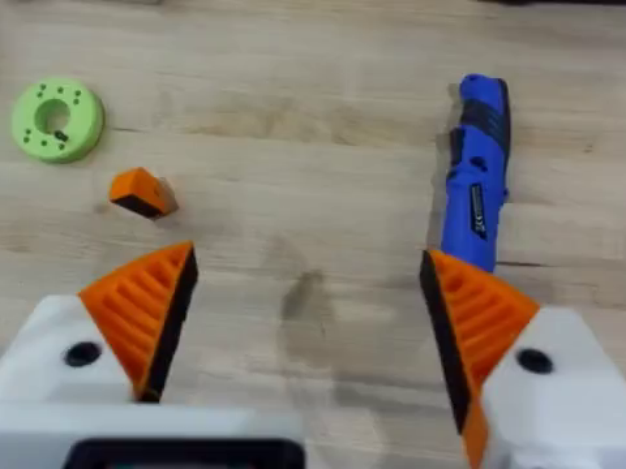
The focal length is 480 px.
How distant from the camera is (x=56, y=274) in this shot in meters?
0.467

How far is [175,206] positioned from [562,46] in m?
0.417

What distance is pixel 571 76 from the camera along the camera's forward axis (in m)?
0.476

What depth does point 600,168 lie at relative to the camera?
1.516ft

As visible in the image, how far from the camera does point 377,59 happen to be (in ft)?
1.596

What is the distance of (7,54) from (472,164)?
50.0 cm

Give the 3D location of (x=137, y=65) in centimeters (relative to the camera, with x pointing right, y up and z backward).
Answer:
(-18.6, 17.9, -49.6)

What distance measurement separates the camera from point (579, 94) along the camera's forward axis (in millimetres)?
473

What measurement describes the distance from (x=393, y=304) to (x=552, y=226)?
0.545 feet

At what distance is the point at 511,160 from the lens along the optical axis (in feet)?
1.530

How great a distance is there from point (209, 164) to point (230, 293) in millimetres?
132

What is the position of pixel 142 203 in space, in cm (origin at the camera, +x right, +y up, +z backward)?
(-15.0, 2.7, -41.4)

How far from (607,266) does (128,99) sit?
1.624ft

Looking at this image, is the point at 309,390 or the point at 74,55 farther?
the point at 74,55

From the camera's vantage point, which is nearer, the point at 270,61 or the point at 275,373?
the point at 275,373

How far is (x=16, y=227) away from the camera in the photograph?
47.5 cm

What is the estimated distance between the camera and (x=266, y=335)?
451 mm

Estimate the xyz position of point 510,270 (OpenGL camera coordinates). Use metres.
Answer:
(0.184, -0.033, -0.452)

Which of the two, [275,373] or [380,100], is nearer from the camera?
[275,373]

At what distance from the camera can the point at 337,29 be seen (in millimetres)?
493

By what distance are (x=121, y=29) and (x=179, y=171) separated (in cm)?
17.4
